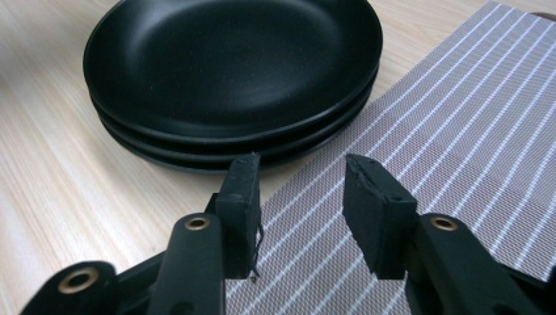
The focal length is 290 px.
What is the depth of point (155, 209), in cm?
18.0
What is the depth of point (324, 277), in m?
0.155
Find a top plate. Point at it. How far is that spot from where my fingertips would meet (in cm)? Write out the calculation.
Where the fingertips would meet: pixel (300, 173), depth ≈ 11.2 cm
Top plate: pixel (219, 71), depth ≈ 22.0 cm
Ahead = object depth - fingertip depth = 22.0 - 11.2 = 10.8 cm
Right of the fingertips ≈ -5.4 cm
Down from the fingertips ≈ -7.3 cm
Distance = √(ahead² + right² + down²) = √(10.8² + (-5.4)² + (-7.3)²) = 14.1 cm
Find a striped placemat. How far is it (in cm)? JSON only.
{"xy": [456, 130], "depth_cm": 20.7}
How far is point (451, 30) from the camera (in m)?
0.276
